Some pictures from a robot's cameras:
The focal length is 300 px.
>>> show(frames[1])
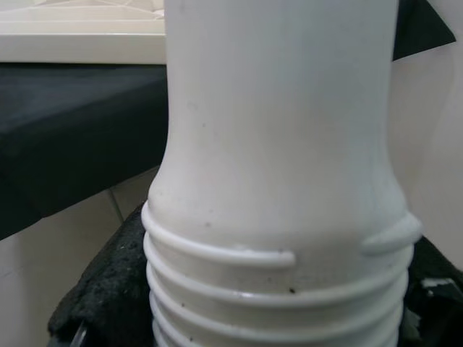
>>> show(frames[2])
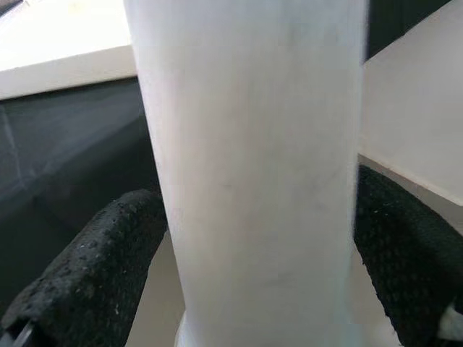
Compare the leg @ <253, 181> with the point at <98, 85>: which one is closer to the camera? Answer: the leg @ <253, 181>
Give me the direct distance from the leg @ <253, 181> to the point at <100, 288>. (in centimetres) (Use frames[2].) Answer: 3.8 centimeters
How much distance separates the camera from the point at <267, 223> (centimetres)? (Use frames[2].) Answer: 6.2 centimeters
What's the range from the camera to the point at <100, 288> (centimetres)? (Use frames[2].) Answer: 6.0 centimeters
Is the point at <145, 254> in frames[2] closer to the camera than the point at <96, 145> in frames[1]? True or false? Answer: true
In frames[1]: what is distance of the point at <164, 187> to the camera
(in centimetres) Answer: 6.3 centimeters
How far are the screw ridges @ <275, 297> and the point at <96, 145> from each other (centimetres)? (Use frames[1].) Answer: 32.6 centimeters
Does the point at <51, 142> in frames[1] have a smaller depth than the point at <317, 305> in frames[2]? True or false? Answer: false
